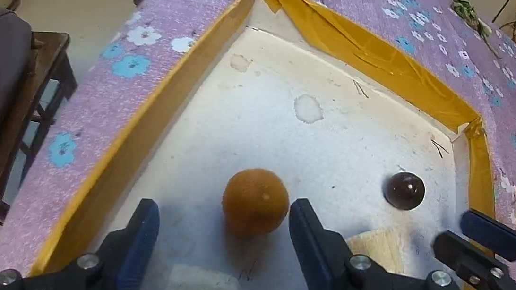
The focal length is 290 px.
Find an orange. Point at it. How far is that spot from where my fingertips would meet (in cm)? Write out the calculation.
Where the fingertips would meet: at (221, 205), depth ≈ 13.1 cm
Orange: at (254, 199), depth ≈ 12.2 cm
Forward = object depth - fingertip depth = 12.2 - 13.1 = -0.9 cm
Right of the fingertips ≈ 1.4 cm
Down from the fingertips ≈ -0.4 cm
Straight-line distance = √(forward² + right² + down²) = √((-0.9)² + 1.4² + (-0.4)²) = 1.7 cm
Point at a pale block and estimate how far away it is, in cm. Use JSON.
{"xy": [381, 244], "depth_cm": 11.5}
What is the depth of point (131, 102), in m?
0.170
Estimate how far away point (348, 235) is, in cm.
14.8
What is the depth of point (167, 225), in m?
0.134
